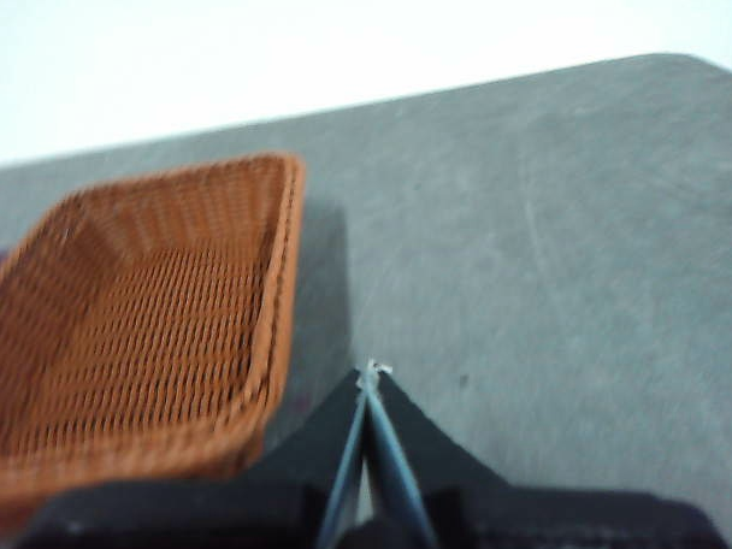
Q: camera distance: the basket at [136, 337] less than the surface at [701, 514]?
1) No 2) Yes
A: 1
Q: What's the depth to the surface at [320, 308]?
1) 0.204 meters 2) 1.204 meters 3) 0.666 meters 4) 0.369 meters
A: 4
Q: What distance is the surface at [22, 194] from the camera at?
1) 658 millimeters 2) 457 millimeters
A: 1
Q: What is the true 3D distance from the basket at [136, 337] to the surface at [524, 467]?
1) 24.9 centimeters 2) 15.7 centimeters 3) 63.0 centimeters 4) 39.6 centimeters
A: 1
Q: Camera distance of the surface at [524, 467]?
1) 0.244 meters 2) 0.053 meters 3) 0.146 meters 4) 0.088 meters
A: 1
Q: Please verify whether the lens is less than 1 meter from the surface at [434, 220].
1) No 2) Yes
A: 2
